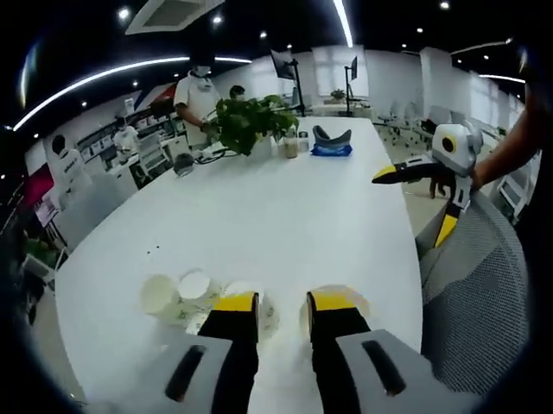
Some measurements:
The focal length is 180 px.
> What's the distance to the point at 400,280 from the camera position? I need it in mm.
The point at 400,280 appears at a camera distance of 249 mm.
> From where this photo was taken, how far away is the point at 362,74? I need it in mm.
The scene depth at the point at 362,74 is 3727 mm.
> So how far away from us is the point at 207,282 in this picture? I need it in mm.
The camera sees the point at 207,282 at a depth of 215 mm.
